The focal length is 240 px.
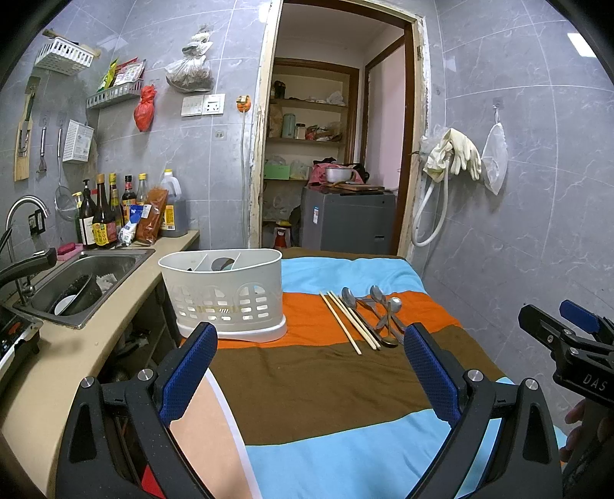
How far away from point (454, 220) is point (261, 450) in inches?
41.47

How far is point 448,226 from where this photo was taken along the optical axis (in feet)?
3.050

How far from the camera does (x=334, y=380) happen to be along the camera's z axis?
0.277 meters

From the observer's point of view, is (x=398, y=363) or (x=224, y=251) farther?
(x=224, y=251)

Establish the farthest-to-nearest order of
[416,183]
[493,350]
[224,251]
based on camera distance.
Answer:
[416,183] → [493,350] → [224,251]

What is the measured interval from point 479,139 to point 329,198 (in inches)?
33.61

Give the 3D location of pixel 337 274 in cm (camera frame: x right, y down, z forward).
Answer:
(6.9, 3.7, 56.6)

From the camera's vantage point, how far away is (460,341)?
0.346 metres

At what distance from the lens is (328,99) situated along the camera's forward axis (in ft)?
6.025

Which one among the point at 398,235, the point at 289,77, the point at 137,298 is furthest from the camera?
the point at 289,77

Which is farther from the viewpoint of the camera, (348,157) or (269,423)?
(348,157)

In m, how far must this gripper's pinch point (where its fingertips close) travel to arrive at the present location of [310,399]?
0.177

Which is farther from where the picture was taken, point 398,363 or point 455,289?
point 455,289

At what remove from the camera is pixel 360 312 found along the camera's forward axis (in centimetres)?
44.0

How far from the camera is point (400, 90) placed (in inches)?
46.60

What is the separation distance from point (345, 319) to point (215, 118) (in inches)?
32.41

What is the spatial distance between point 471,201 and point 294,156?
170.0cm

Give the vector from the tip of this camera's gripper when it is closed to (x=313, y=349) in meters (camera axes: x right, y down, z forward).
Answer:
(0.008, 0.100, 0.205)

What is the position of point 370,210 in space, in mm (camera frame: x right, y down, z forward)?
(374, -294, 1374)

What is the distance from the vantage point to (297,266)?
0.569 m

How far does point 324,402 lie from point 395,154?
1.552m

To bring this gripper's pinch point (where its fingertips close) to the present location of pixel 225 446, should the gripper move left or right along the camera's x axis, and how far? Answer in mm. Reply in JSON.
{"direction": "left", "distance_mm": 85}

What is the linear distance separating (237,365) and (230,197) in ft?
2.342

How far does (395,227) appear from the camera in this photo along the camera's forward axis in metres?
1.152

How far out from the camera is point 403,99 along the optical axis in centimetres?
118.2

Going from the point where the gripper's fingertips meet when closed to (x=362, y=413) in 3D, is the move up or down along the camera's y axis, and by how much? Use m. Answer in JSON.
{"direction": "down", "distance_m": 0.144}

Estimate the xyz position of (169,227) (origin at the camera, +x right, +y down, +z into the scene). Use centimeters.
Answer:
(-50.6, -11.6, 75.0)
